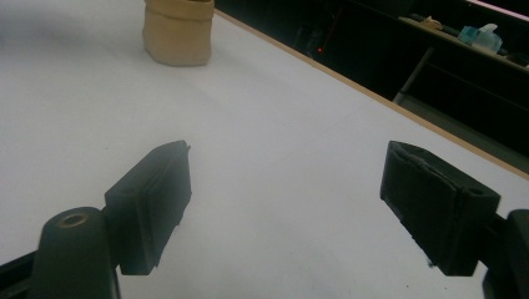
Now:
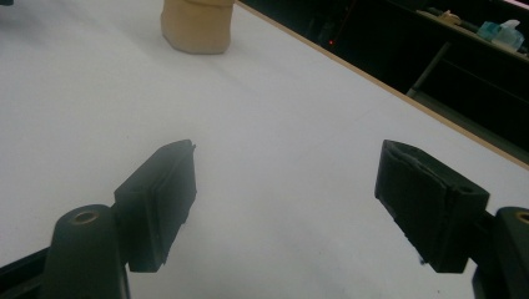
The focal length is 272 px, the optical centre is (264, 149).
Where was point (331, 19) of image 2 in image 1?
[318, 27]
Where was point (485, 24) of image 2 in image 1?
[465, 28]
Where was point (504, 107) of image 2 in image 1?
[489, 108]
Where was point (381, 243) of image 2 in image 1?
[356, 244]
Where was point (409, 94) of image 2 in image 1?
[397, 98]
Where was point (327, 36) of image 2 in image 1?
[315, 44]
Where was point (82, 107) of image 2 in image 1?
[61, 122]
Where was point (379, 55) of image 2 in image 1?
[367, 61]
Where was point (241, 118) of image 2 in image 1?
[220, 128]
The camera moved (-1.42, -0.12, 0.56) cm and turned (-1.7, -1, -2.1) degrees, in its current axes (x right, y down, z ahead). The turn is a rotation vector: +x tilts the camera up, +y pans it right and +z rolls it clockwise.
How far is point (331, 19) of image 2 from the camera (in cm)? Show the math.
Match in image 1: (318, 27)
Lens distortion: small
With the camera's turn undone = (318, 27) rotated by (1.7, 1, 2.1) degrees = (328, 19)
Disparity in x = 328 - 331 = -3 px, too small to triangulate
Depth by eye ≈ 181.1 cm
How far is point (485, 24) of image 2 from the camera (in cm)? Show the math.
Match in image 1: (465, 28)
Lens distortion: small
With the camera's turn undone = (465, 28) rotated by (1.7, 1, 2.1) degrees = (480, 24)
Disparity in x = 480 - 485 = -5 px, too small to triangulate
Depth by eye ≈ 104.6 cm
